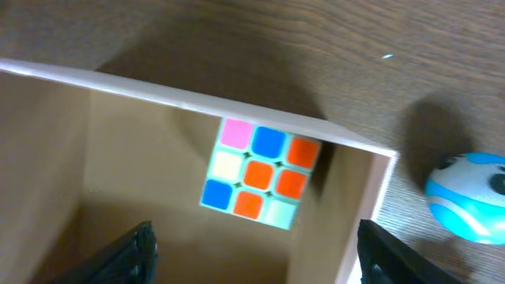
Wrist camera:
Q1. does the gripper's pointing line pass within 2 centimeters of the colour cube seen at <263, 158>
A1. Yep

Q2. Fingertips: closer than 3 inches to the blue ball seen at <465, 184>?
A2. Nope

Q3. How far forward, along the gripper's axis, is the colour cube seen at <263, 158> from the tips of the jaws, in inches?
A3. 2.2

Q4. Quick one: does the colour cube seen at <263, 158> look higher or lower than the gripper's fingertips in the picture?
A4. Higher

